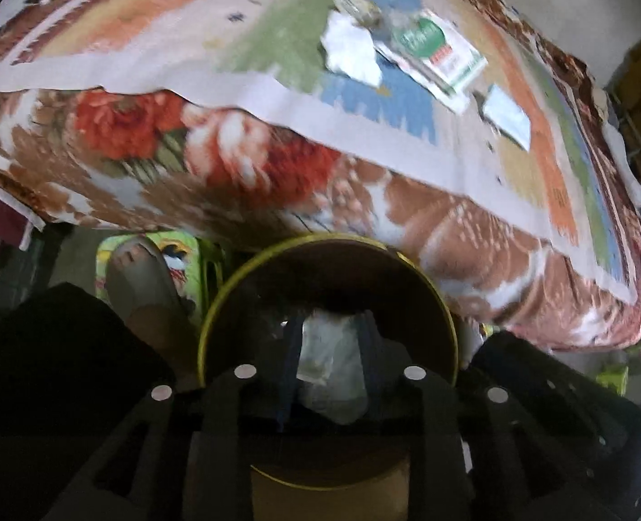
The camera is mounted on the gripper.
Is the white tissue seen at (349, 53) set back farther from the camera than the blue face mask seen at (507, 116)? (yes/no)
Answer:
no
How far does the camera sit from the sandal seen at (142, 281), in mm?
Answer:
roughly 369 millimeters
What is the distance between the camera and point (353, 192), in mm?
Answer:
roughly 213 millimeters
